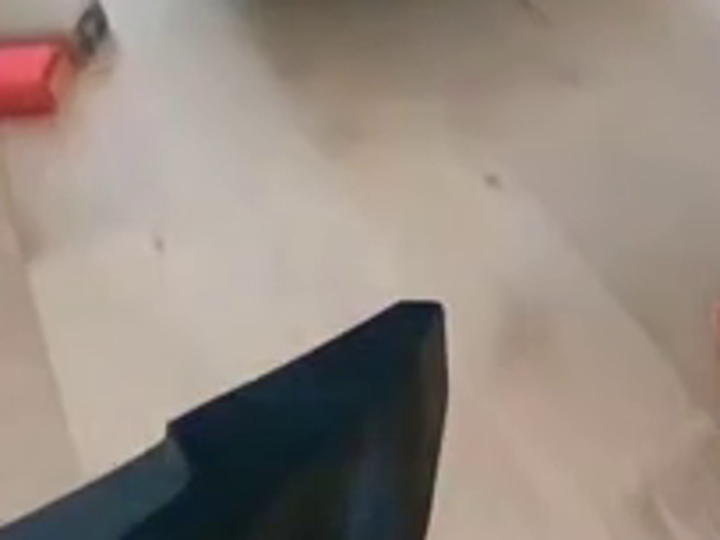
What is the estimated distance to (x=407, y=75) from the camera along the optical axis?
400 mm

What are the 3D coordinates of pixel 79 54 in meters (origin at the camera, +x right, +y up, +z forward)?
(-0.099, 0.079, 0.442)

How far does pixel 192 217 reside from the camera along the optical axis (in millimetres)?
373

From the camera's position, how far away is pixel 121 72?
438 millimetres

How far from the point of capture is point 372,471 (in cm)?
8.7

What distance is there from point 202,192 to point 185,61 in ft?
0.250

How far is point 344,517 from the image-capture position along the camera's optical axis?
0.270 ft

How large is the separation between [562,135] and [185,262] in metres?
0.120

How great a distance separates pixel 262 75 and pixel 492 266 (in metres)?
0.132

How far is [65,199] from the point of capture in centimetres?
39.4

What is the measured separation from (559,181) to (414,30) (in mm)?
102

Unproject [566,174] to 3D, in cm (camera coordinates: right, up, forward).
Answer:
(6.3, 2.9, 34.8)

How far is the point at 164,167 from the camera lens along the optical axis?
1.290ft

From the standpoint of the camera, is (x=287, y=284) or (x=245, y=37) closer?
(x=287, y=284)

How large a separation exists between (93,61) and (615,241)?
8.66 inches

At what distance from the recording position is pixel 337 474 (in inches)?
3.19

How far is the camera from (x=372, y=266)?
1.117 ft

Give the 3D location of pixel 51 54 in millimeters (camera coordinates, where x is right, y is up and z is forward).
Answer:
(-104, 76, 426)
